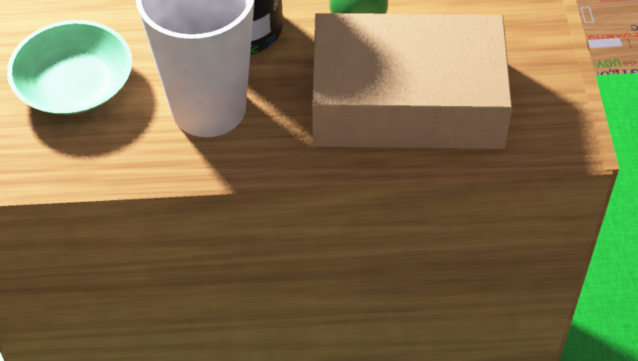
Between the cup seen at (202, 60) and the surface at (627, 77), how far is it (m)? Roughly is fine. about 0.83 meters
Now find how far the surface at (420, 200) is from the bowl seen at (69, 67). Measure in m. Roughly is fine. about 0.27 meters
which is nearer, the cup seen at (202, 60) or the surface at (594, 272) the cup seen at (202, 60)
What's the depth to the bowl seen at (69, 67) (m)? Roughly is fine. about 0.89 meters
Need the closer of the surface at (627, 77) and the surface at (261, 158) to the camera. the surface at (261, 158)
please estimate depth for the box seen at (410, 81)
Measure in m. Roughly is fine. about 0.82 meters
